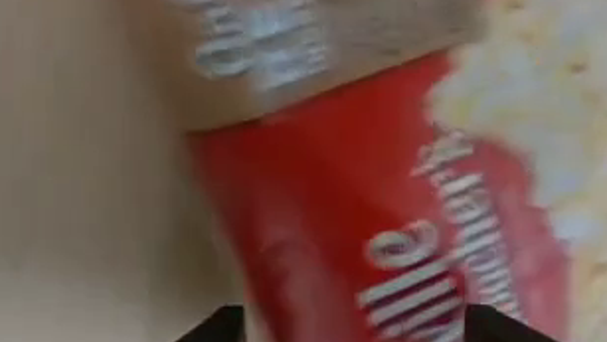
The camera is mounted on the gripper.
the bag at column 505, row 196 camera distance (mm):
114
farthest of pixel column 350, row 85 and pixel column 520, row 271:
pixel column 520, row 271
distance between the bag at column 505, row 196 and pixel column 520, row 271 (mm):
17
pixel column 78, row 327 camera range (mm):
106
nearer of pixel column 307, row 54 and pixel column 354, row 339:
pixel column 307, row 54
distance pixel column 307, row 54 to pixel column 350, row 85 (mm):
9
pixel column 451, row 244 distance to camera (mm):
114
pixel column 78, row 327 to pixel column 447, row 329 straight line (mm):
68
